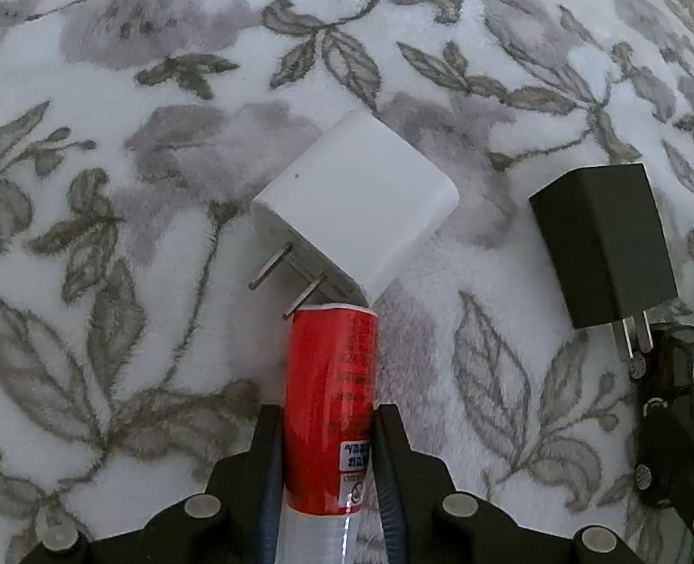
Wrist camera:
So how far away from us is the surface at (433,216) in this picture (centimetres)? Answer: 12.1 centimetres, roughly.
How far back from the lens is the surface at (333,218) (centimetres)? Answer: Approximately 11.4 centimetres.
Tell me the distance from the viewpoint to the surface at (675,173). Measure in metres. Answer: I'd estimate 0.182 metres.
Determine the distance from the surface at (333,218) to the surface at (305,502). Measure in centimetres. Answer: ~7.0 centimetres
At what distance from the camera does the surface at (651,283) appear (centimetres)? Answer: The depth is 13.2 centimetres.
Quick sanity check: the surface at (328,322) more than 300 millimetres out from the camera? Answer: no
